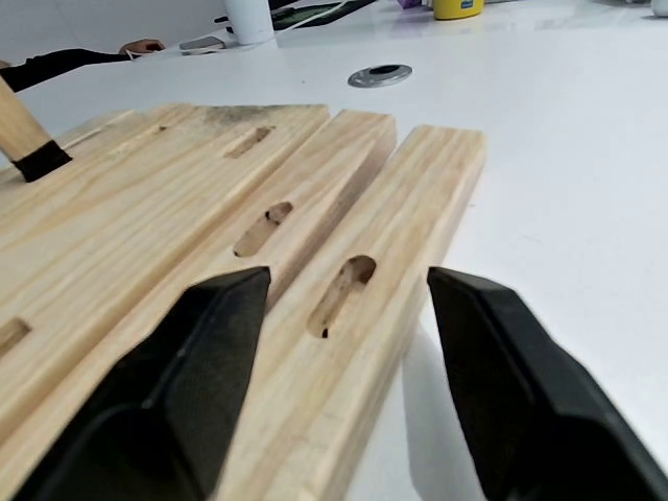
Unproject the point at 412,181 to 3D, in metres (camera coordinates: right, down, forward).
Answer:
(0.031, -0.035, 0.128)

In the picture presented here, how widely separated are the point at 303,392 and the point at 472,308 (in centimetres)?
4.4

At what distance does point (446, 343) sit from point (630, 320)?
0.058 m

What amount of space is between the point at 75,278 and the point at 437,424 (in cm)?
12.7

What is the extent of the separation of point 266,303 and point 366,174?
86 mm

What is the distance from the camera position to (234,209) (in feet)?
0.441

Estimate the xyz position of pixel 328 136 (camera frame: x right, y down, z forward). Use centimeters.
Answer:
(-0.5, -7.0, 16.9)

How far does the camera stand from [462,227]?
13.2cm

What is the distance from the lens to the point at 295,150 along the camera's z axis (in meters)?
0.161

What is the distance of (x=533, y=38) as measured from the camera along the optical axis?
1.045 ft

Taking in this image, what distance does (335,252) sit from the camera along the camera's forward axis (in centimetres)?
10.6

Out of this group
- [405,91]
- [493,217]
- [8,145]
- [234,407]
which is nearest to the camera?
[234,407]

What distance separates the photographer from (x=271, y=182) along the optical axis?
14.5cm

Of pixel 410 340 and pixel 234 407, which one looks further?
pixel 410 340

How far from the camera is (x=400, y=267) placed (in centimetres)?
9.6

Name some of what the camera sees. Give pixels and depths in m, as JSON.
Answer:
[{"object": "outermost leg", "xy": [397, 241], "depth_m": 0.105}, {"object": "thin wooden rod", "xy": [19, 125], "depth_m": 0.177}]

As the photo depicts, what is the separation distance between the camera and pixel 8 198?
0.566 ft

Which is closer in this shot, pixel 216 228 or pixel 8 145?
pixel 216 228
